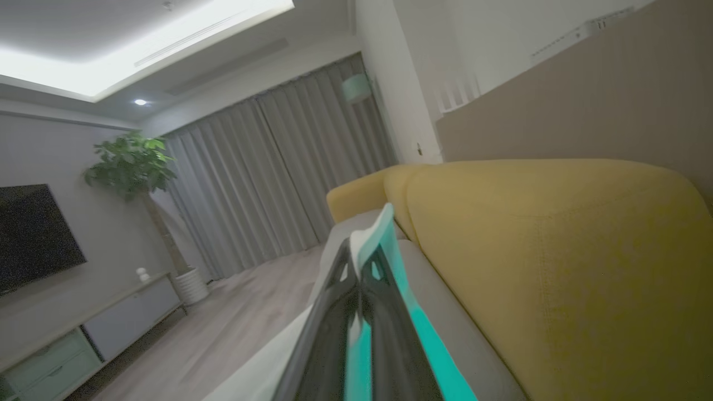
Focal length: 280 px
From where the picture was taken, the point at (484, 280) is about 0.59 m away.
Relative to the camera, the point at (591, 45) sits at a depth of 0.48 m.
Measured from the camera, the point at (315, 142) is 3.48 m away.
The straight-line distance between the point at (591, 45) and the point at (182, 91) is 3.90 m.
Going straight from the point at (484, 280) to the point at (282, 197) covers 3.27 m.
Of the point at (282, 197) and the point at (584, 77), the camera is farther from the point at (282, 197).
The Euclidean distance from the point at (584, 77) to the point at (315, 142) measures 3.20 m.
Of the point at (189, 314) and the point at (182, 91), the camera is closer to the point at (189, 314).
